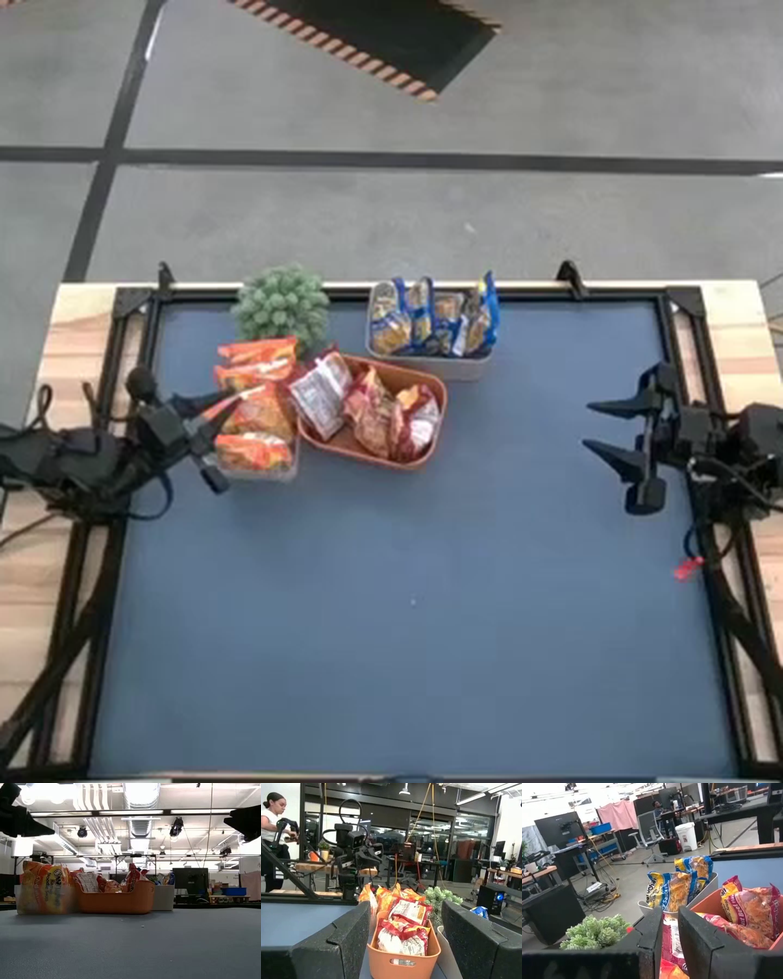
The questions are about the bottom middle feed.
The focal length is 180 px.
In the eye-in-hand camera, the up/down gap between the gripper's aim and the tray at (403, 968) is 20.3 cm down.
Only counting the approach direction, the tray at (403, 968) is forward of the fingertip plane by 14.5 cm.
